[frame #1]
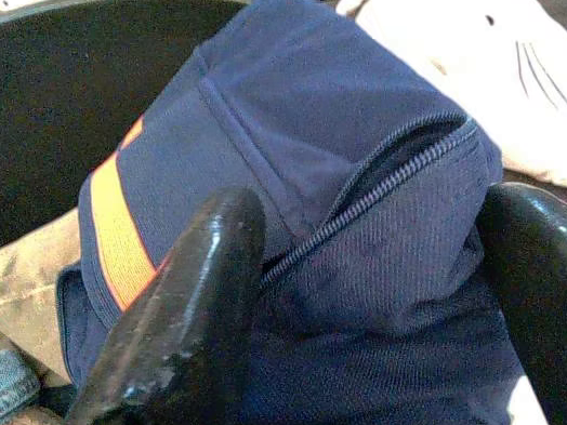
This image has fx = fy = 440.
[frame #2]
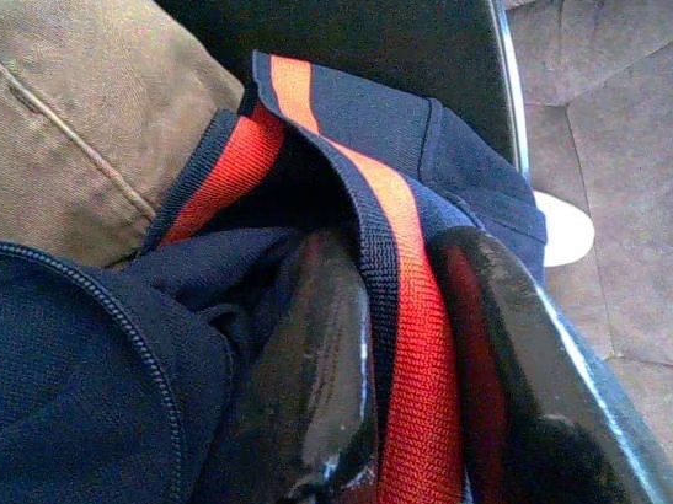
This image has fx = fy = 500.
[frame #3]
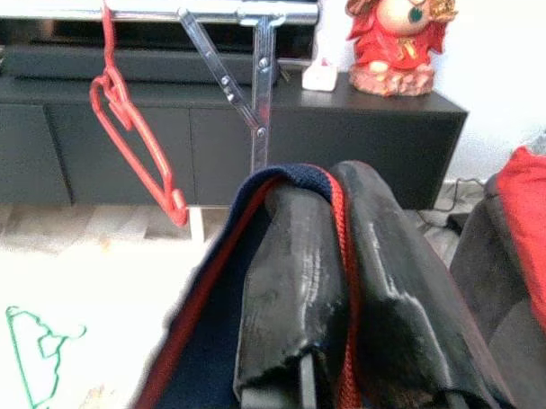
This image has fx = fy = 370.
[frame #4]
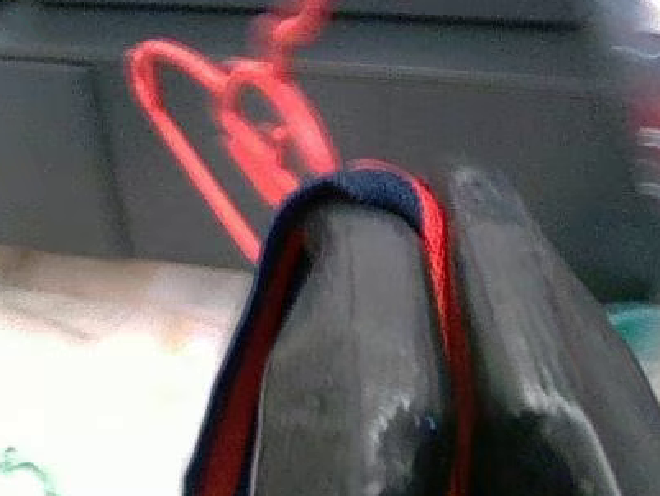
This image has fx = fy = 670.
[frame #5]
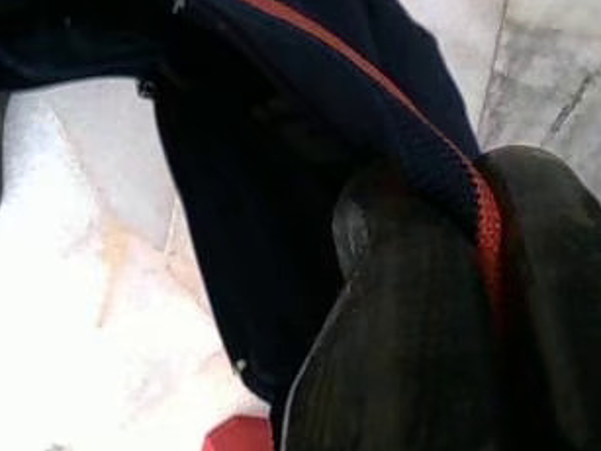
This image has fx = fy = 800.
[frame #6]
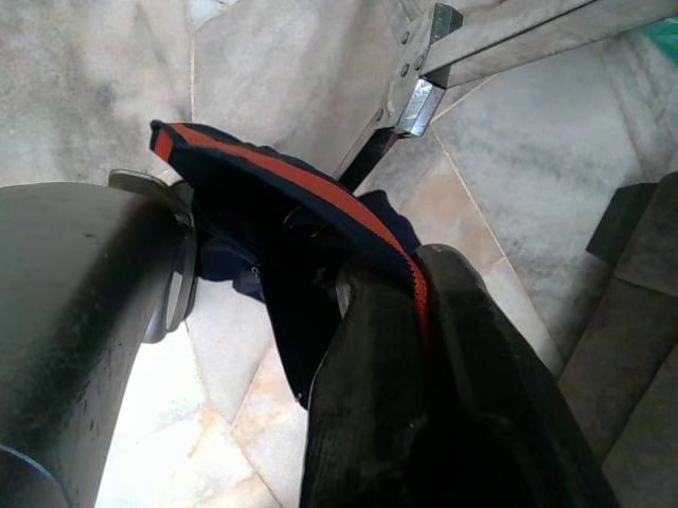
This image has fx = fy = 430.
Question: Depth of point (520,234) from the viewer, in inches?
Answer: 25.7 inches

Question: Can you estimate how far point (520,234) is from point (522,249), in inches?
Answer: 1.0 inches

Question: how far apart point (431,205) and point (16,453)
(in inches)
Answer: 21.9 inches

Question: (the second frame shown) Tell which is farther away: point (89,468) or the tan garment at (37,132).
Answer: the tan garment at (37,132)

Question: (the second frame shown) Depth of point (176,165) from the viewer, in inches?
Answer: 5.1 inches

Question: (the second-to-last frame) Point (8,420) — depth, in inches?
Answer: 25.4 inches

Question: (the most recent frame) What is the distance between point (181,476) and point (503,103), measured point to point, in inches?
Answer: 27.9 inches

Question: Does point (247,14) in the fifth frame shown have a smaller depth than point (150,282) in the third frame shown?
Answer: yes

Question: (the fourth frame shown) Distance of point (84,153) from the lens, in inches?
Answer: 34.7 inches

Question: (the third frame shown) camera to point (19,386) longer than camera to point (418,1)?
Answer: no

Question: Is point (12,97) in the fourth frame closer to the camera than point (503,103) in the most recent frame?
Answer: no

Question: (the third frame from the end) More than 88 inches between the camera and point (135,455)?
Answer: no

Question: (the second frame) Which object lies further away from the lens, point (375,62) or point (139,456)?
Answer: point (375,62)

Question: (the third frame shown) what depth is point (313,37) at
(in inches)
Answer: 43.8 inches

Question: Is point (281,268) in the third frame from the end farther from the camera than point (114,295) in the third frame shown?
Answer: no

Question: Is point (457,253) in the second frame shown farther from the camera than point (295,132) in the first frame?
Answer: no

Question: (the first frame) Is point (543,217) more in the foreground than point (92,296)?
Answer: yes

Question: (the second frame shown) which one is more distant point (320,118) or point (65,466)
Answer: point (320,118)

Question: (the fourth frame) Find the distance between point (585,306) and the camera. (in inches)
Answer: 2.6 inches

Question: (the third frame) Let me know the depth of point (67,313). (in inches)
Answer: 39.8 inches

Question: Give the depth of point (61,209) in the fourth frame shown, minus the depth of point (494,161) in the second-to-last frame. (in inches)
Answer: 33.8 inches

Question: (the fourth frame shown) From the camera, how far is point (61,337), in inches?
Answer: 44.9 inches

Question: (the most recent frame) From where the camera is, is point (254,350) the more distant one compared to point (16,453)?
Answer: yes

